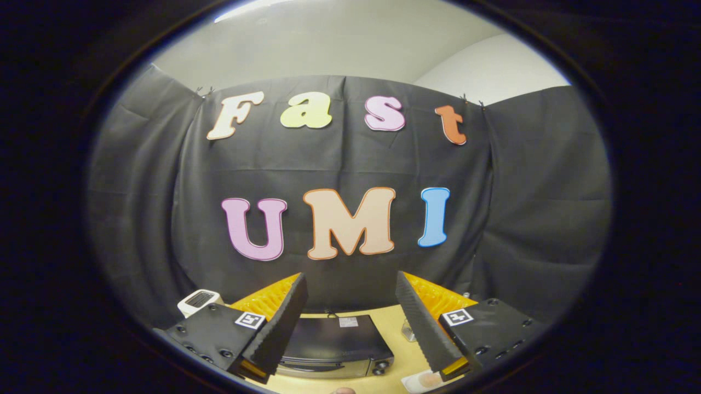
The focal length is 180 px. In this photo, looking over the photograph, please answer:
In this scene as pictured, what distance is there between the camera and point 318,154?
672 millimetres

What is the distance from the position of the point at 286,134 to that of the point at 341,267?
2.192 feet

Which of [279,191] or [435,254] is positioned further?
[435,254]

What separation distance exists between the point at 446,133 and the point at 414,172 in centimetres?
33.5

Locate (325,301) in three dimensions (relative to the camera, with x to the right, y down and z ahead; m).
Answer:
(-0.125, 0.483, 0.666)

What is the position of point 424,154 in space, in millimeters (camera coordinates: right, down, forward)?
(317, -260, 738)

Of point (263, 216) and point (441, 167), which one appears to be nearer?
point (263, 216)

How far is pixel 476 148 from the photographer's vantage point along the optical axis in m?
0.799

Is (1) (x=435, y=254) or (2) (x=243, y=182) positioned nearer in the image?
(2) (x=243, y=182)

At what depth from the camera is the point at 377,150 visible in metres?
0.702

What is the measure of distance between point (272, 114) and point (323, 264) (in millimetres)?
774

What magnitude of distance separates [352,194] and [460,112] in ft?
2.871

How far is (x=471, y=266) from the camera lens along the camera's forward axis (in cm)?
81.7

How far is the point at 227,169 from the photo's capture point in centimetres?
62.2

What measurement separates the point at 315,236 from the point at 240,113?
0.762 meters

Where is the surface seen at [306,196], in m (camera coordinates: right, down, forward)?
(-0.179, -0.032, 0.652)

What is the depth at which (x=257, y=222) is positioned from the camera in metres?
0.637

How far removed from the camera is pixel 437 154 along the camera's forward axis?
2.458ft

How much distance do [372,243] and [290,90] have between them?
2.959 ft

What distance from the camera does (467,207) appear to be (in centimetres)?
77.0

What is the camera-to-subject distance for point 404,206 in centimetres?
71.6
